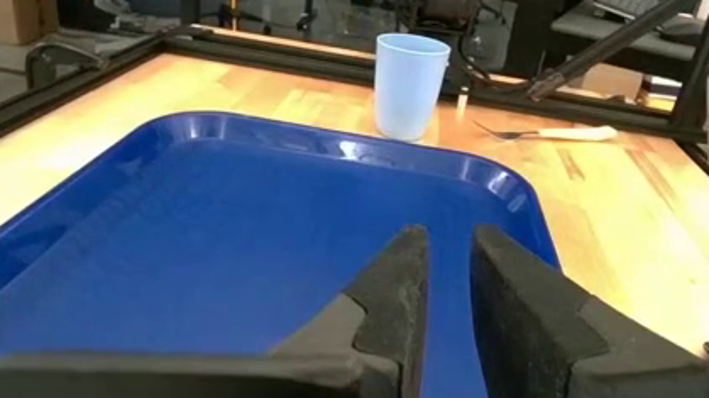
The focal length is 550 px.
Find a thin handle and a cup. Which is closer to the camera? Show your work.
Thin handle: at (603, 132), depth ≈ 71.2 cm
Cup: at (412, 55), depth ≈ 55.9 cm
Comparison: 55.9 < 71.2
Closer to the camera: cup
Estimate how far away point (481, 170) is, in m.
0.530
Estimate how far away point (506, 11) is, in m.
1.212
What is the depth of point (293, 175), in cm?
49.2
